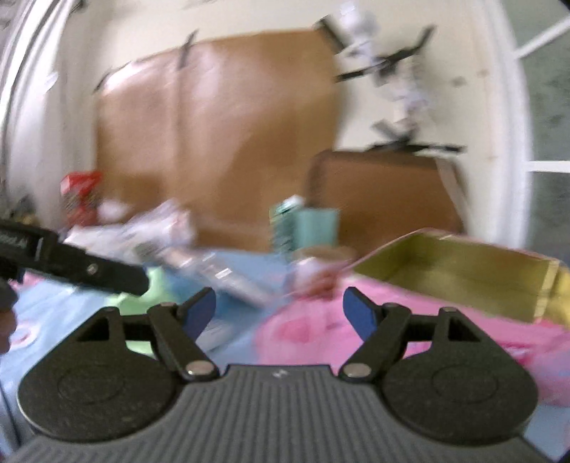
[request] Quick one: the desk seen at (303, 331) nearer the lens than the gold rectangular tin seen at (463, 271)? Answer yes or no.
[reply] Yes
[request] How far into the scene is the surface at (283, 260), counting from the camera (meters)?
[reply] Approximately 0.537 meters
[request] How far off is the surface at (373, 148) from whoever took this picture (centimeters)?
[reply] Approximately 54.0 centimeters
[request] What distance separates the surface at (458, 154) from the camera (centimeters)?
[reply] Approximately 49.9 centimeters
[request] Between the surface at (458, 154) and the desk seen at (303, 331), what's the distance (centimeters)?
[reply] Approximately 54.0 centimeters
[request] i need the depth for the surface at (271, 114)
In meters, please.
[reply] Approximately 0.562 meters
